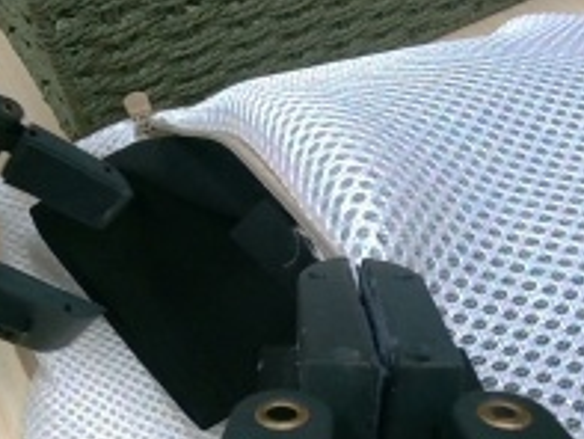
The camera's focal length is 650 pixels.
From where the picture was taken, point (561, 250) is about 0.16 metres away.
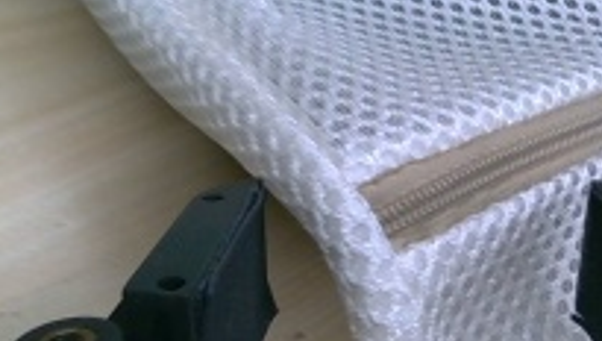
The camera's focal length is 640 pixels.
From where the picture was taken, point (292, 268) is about 0.18 metres away.
